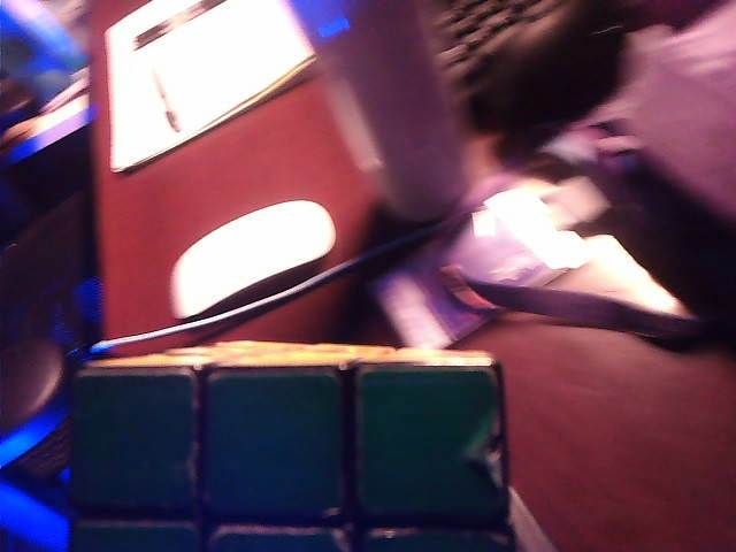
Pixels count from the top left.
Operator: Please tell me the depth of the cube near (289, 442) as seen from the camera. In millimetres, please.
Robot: 72 millimetres.
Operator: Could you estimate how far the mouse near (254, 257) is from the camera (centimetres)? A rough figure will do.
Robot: 34 centimetres.
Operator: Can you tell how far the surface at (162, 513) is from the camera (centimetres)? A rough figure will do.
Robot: 7 centimetres.
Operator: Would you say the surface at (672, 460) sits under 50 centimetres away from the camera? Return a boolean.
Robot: True
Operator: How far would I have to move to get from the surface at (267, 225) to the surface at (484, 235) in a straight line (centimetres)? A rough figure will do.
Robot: 15 centimetres.
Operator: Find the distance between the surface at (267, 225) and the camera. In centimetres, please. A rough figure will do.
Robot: 35 centimetres.
